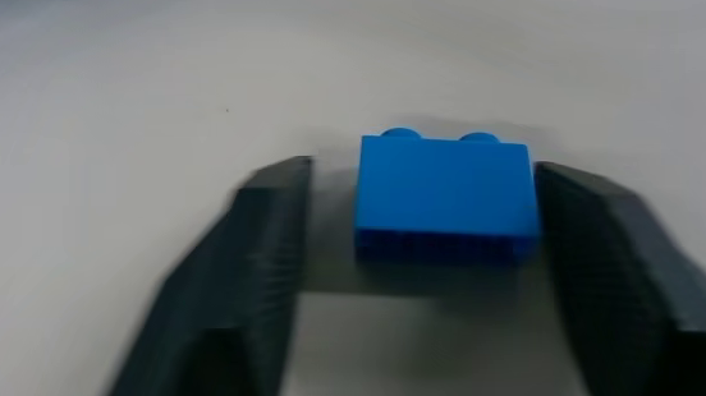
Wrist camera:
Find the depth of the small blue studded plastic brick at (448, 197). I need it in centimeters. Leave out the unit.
8.8

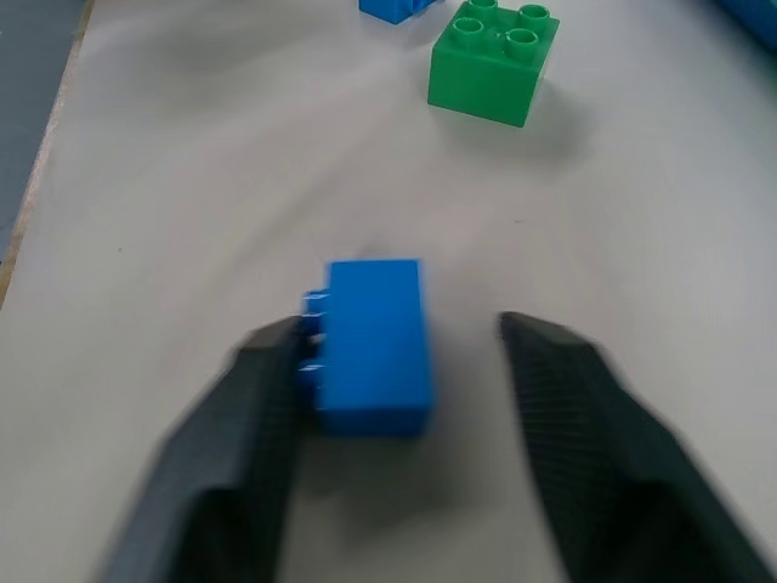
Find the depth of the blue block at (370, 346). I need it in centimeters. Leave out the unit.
8.8

